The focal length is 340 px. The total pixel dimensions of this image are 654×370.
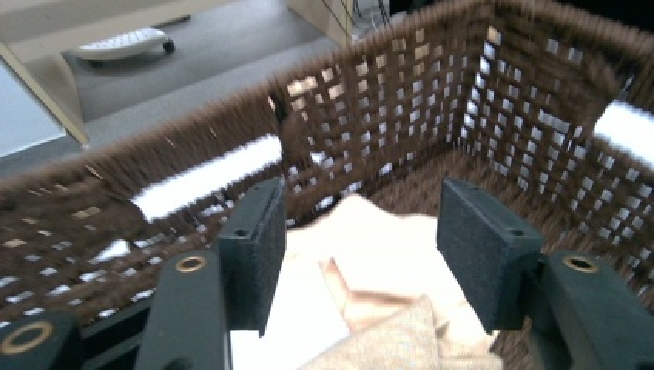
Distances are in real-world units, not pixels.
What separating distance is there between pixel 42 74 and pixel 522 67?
4.841ft

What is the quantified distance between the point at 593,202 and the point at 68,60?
2115mm

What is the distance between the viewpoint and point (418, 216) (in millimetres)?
216

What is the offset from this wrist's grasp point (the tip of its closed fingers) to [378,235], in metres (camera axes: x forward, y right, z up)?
(0.100, 0.023, -0.024)

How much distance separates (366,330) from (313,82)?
0.12 meters

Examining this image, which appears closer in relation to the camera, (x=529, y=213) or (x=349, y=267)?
(x=349, y=267)

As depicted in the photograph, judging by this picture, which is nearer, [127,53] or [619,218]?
[619,218]

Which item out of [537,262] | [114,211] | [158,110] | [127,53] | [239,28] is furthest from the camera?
[239,28]

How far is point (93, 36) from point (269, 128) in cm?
124.6

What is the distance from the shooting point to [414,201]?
0.24m

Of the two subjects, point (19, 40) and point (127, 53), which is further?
point (127, 53)

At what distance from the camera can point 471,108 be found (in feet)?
0.81

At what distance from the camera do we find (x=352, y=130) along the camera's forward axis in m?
0.20

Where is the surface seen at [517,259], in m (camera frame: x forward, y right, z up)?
(0.069, 0.039, -0.015)

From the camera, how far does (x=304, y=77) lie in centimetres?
16.4

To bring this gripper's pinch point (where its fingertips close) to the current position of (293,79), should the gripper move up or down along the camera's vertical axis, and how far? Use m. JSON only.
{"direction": "up", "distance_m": 0.059}

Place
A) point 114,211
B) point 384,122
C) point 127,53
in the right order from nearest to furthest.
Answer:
1. point 114,211
2. point 384,122
3. point 127,53

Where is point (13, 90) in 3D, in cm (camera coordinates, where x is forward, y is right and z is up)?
(102.9, -97.2, 29.4)

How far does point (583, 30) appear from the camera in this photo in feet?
0.54

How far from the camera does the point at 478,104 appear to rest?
237mm

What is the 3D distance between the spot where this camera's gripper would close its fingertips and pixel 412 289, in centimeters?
8.4

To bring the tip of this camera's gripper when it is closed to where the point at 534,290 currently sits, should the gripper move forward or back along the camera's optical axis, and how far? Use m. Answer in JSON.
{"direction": "back", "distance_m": 0.046}

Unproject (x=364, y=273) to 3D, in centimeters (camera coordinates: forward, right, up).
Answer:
(17.8, 2.0, -4.7)

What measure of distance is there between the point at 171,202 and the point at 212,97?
132.7cm

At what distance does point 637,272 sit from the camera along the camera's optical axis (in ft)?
0.63

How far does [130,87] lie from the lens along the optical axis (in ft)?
4.81

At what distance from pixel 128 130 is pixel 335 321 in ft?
4.54
